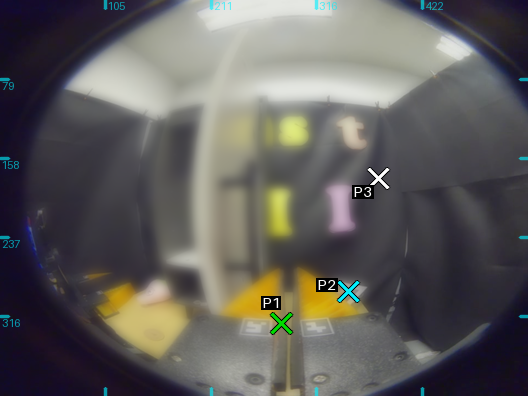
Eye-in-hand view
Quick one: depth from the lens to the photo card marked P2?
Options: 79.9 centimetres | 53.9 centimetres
53.9 centimetres
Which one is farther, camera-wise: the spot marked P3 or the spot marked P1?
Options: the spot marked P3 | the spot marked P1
the spot marked P3
